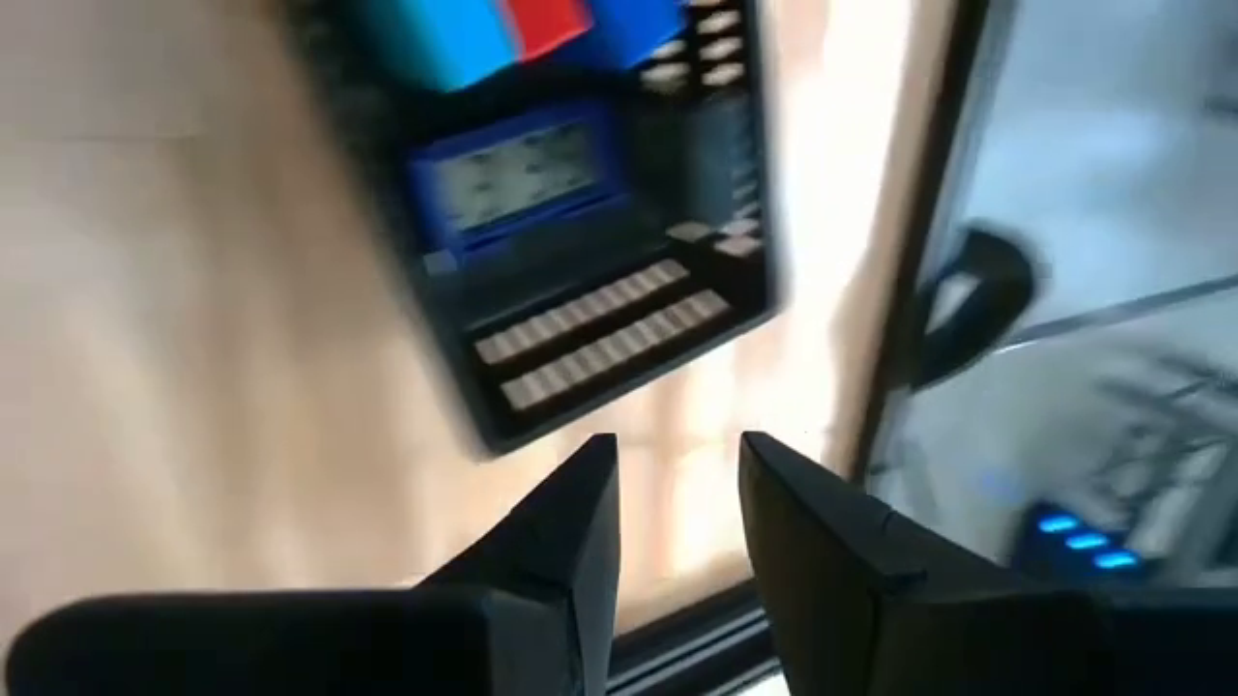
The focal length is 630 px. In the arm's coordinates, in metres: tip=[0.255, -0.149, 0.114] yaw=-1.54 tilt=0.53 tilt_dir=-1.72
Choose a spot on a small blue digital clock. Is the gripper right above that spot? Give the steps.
Small blue digital clock: pixel (523, 173)
Spot straight below the gripper: (477, 262)
Offset right in the image ≈ 0.015 m
Offset up in the image ≈ 0.029 m
Image right, in the arm's axes = (cos(yaw), sin(yaw)) = (cos(-1.54), sin(-1.54)) = (0.031, -1.000)
Image up, in the arm's axes = (-sin(yaw), cos(yaw)) = (1.000, 0.031)
Move = offset right × image right + offset up × image up = 0.015 × (0.031, -1.000) + 0.029 × (1.000, 0.031) = (0.029, -0.014) m
New position = tip + move = (0.255, -0.149) + (0.029, -0.014) = (0.284, -0.163) m
Length of the move = √(0.029² + (-0.014)²) = 0.032 m
Lined up (within 0.02 m)? 0.032 ≥ 0.02, so no
